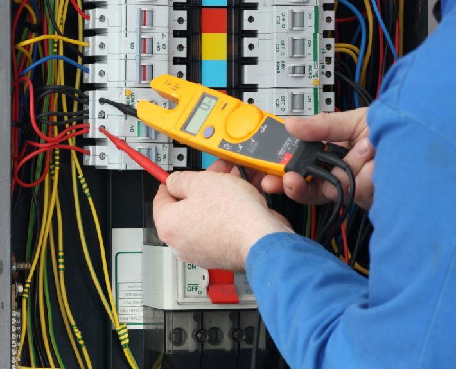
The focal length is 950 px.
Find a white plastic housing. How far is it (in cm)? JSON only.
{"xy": [184, 283], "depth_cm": 78.7}
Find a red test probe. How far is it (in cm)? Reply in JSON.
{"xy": [137, 157], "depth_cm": 74.5}
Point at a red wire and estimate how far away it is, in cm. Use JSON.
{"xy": [34, 120], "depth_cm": 77.9}
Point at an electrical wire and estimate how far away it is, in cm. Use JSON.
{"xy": [53, 58], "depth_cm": 80.0}
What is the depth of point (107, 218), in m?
0.874
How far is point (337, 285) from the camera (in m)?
0.545
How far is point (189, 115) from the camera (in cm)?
71.7
